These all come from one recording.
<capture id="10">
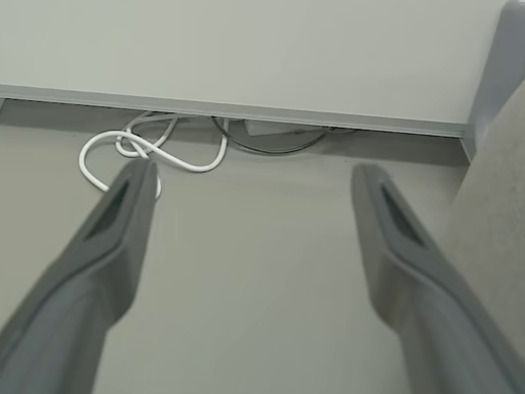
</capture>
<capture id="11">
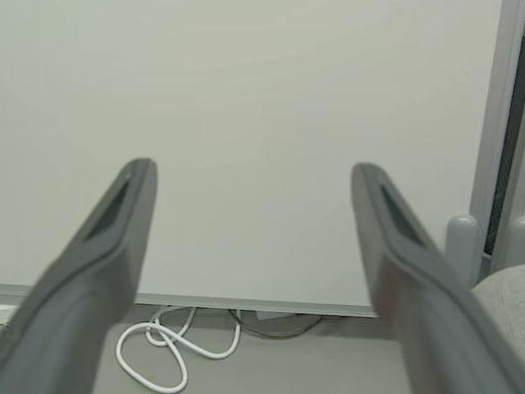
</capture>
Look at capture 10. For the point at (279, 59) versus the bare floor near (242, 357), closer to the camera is the bare floor near (242, 357).
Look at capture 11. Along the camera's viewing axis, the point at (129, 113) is 66.4 centimeters out.
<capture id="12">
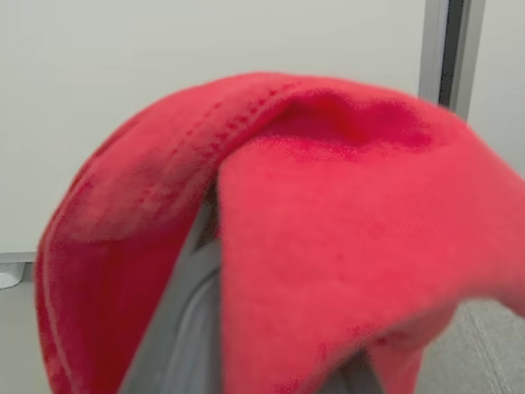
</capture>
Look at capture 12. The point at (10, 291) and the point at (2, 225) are 13.6 centimeters apart.
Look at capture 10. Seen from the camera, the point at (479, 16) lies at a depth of 51.1 centimeters.
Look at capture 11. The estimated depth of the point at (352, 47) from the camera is 59.5 centimeters.
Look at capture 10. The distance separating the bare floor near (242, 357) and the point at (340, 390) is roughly 9.0 centimeters.
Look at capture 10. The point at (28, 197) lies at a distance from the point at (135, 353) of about 26.5 centimeters.
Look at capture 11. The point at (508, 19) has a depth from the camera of 56.3 centimeters.
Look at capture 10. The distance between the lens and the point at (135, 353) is 45.9 centimeters.
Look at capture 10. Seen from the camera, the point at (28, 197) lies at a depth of 60.3 centimeters.
